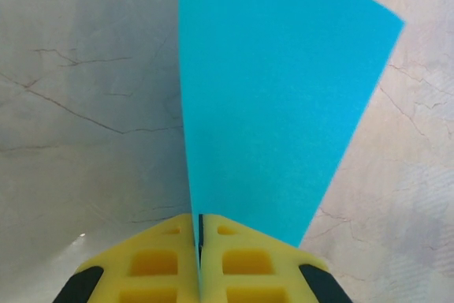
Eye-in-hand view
How far forward, along the gripper's axis, is the thin teal-blue paper sheet at (284,50) from the tips of the jaws?
=> About 51mm
You're looking through the wrist camera. How would you move to aim straight at the thin teal-blue paper sheet at (284,50)?
=> Right 33mm and up 42mm
